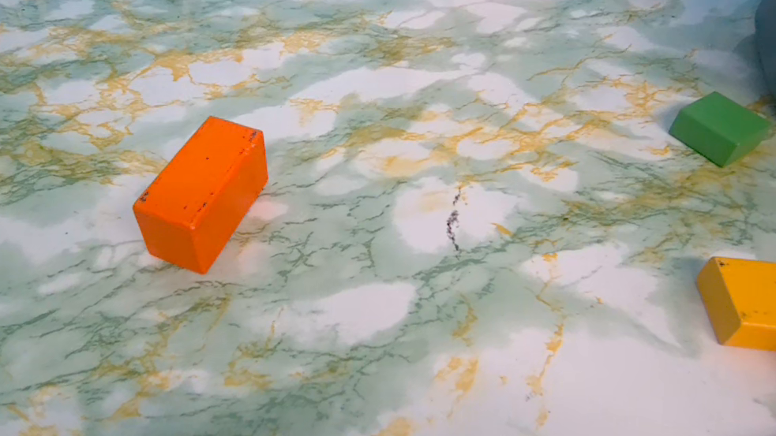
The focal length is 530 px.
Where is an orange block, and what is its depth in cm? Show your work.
Location: (193, 207)
Edge pixels: (157, 257), (246, 127)
Apparent span = sqrt((246 - 157)^2 + (257 - 127)^2) = 158 px
Physical span ≈ 6.5 cm
Distance = focal length * physical span / apparent span = 530 * 6.5 / 158 = 21.8 cm
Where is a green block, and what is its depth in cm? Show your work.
Location: (719, 128)
Edge pixels: (703, 155), (737, 103)
Apparent span = sqrt((737 - 703)^2 + (155 - 103)^2) = 62 px
Physical span ≈ 3.1 cm
Distance = focal length * physical span / apparent span = 530 * 3.1 / 62 = 26.5 cm
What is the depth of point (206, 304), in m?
0.214
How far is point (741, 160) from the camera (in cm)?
26.4
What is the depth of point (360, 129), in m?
0.283
